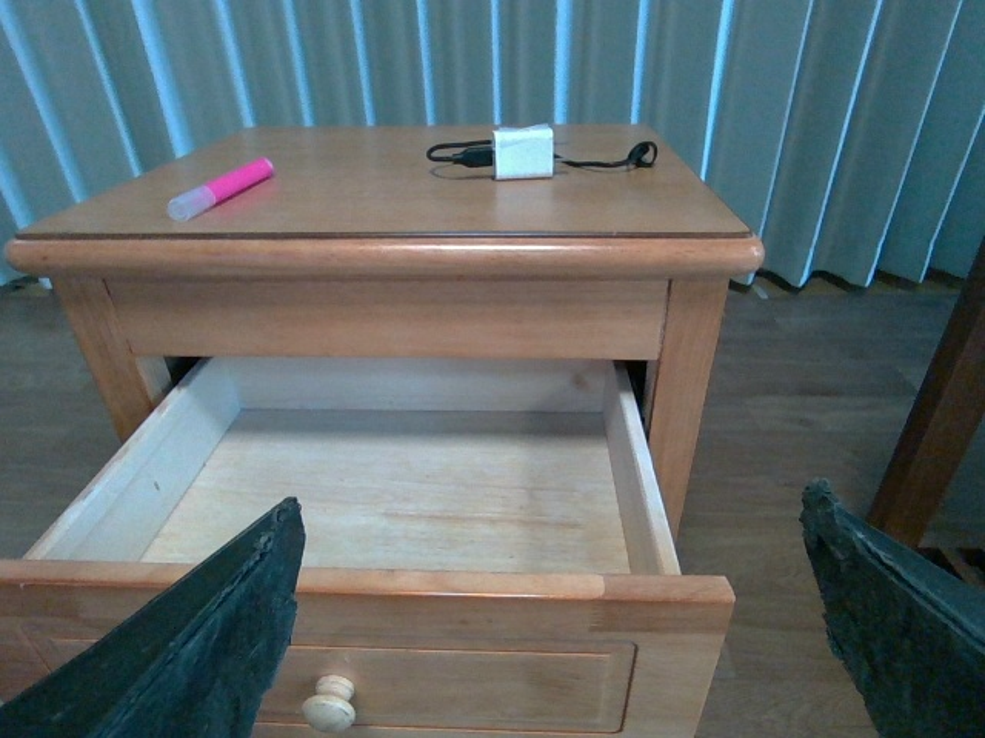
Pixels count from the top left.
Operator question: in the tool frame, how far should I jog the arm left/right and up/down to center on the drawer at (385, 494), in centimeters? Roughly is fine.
Left: 9 cm; down: 24 cm

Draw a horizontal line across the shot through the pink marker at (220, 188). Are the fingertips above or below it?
Below

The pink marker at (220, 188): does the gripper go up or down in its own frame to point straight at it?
Down

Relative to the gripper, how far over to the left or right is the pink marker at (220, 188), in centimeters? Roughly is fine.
Left: 21 cm

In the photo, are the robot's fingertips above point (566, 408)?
No

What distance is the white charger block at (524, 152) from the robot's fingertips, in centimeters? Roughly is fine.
43 cm

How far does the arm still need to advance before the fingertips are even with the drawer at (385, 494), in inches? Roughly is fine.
11 in

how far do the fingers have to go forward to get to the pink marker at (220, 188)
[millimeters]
374 mm

